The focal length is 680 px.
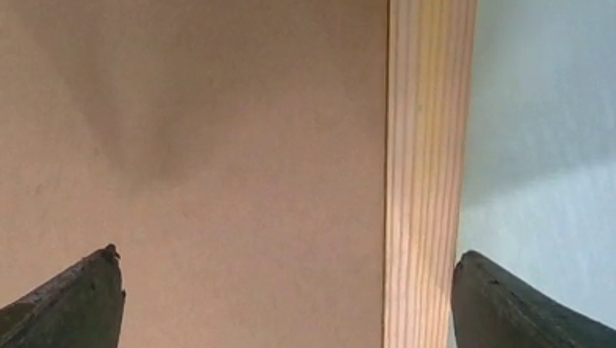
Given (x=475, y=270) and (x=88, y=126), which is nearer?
(x=475, y=270)

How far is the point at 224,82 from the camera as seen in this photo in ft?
0.50

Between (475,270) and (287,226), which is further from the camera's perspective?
(287,226)

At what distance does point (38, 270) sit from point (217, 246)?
0.06m

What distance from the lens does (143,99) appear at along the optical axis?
159mm

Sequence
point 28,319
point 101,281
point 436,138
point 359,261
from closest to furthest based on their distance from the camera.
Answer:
point 28,319
point 101,281
point 436,138
point 359,261

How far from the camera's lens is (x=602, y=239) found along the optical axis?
0.517ft

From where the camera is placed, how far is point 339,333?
0.18 metres

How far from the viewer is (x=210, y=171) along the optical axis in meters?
0.17

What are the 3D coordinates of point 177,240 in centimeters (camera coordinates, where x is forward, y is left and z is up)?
(17.8, 3.5, -1.8)

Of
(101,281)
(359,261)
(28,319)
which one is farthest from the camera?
(359,261)

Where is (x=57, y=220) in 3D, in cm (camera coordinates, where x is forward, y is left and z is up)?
(18.2, 6.8, -1.3)

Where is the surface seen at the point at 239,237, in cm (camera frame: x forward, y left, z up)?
(17.5, 1.8, -1.6)

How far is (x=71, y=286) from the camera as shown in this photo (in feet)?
0.38

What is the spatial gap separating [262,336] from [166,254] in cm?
3.6

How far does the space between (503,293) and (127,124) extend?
9.6 cm

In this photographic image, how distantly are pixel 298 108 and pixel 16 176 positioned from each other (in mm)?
80

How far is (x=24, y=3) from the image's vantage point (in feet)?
0.50

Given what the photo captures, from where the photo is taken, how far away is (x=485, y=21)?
0.14m

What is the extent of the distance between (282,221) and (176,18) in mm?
56

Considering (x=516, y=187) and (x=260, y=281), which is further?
(x=260, y=281)

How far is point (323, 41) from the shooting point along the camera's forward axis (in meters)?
0.14

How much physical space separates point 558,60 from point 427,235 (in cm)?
5.1
